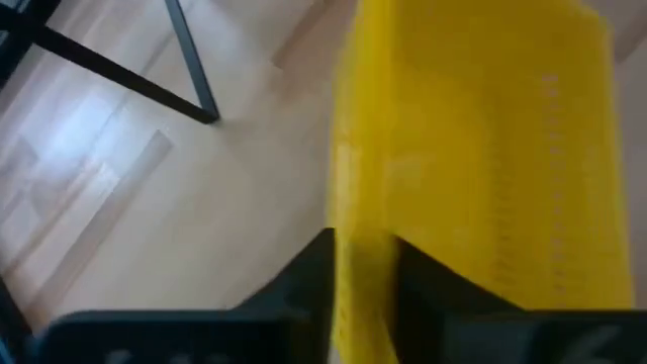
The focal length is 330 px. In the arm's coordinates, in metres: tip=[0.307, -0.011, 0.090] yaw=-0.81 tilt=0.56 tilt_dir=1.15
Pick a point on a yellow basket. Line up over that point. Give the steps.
Yellow basket: at (360, 228)
Spot straight below the gripper: (356, 242)
Offset right in the image ≈ 0.006 m
Offset up in the image ≈ 0.004 m
Image right, in the arm's axes = (cos(yaw), sin(yaw)) = (cos(-0.81), sin(-0.81)) = (0.689, -0.724)
Image up, in the arm's axes = (-sin(yaw), cos(yaw)) = (0.724, 0.689)
Move = offset right × image right + offset up × image up = 0.006 × (0.689, -0.724) + 0.004 × (0.724, 0.689) = (0.007, -0.002) m
Target = tip + move = (0.307, -0.011) + (0.007, -0.002) = (0.314, -0.013) m
Distance to move = √(0.007² + (-0.002)²) = 0.007 m
Lined up already (within 0.02 m)? 0.007 < 0.02, so yes
